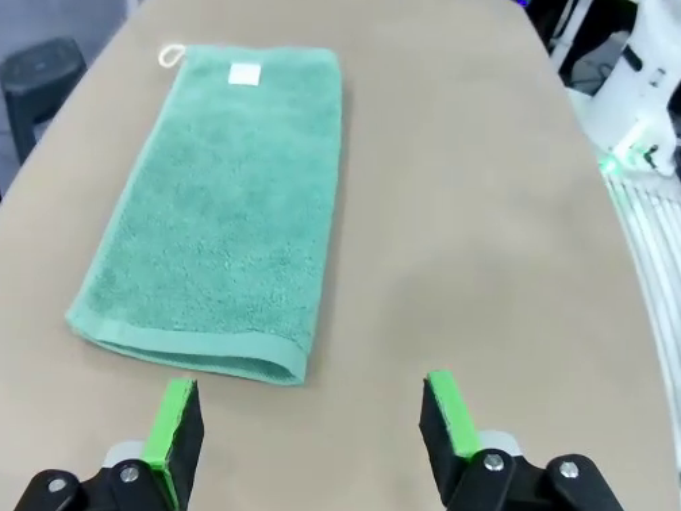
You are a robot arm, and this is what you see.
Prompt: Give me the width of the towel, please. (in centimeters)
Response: 17.8 centimeters

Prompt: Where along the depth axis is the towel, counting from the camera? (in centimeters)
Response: 39.1 centimeters

